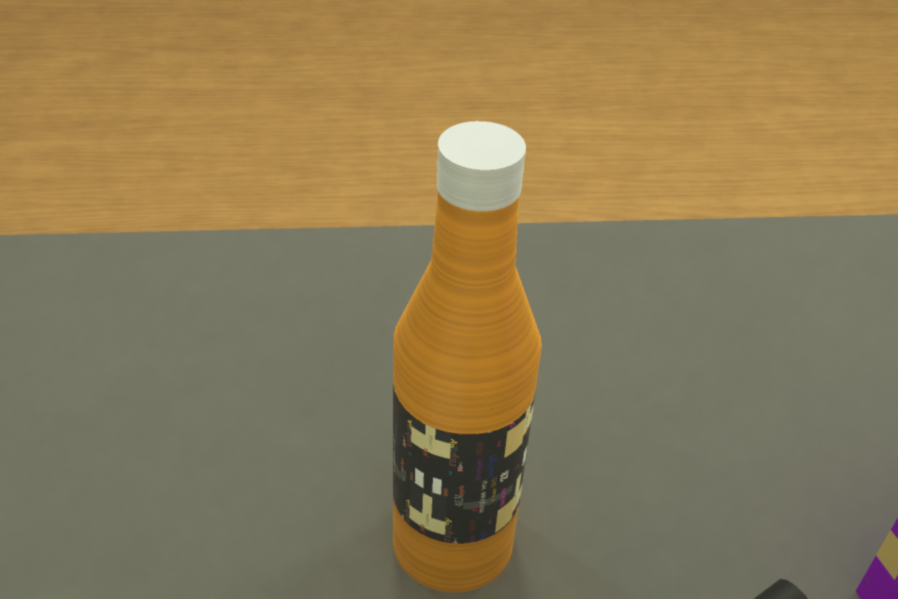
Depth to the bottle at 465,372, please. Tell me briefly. Roughly 37.4 centimeters from the viewpoint.
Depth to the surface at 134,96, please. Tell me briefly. Roughly 194.4 centimeters from the viewpoint.
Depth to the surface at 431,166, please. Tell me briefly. Roughly 180.7 centimeters from the viewpoint.
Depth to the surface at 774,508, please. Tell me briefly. Roughly 51.4 centimeters from the viewpoint.
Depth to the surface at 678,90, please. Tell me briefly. Roughly 205.0 centimeters from the viewpoint.
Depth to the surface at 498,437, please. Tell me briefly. Roughly 39.9 centimeters from the viewpoint.
